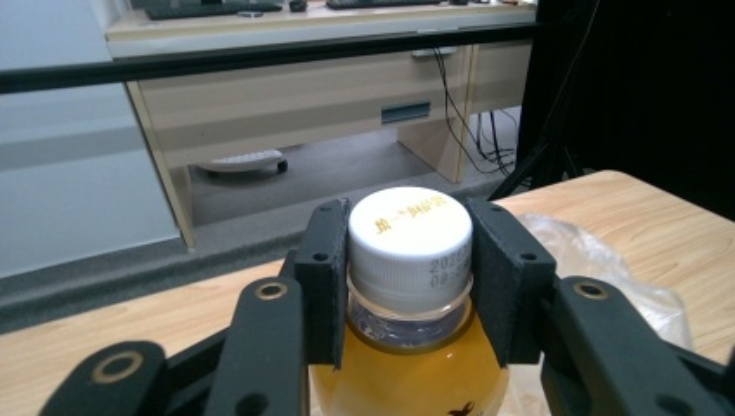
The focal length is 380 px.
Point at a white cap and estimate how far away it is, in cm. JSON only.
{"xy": [409, 248], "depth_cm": 7.3}
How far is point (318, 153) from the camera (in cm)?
205.7
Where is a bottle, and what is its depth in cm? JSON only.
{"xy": [422, 370], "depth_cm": 8.0}
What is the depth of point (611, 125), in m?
1.39
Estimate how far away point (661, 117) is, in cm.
122.9
